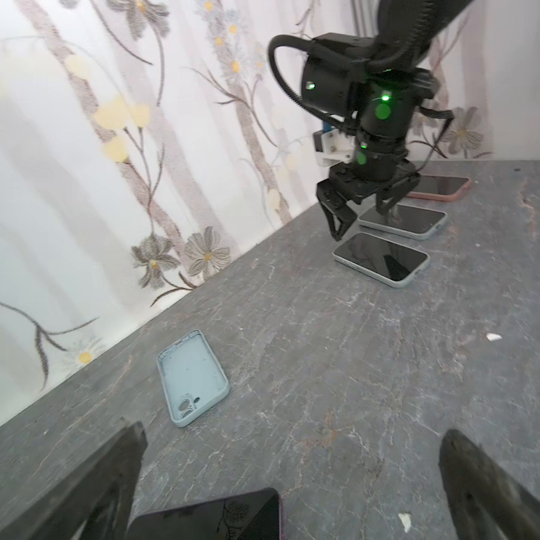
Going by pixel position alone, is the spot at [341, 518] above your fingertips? Nope.
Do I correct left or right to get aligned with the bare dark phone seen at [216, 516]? I'm going with left.
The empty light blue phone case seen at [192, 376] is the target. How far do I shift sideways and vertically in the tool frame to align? Shift 12.9 cm to the left and 22.5 cm down.
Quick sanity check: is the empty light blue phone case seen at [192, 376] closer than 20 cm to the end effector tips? nope
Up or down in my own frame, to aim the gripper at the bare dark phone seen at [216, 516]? To aim directly at the bare dark phone seen at [216, 516], the end effector must shift, in its own frame, down.
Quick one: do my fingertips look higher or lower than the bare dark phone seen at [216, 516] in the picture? The fingertips are higher in the picture.
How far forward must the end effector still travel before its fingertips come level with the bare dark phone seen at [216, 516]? Close to 8.3 cm.
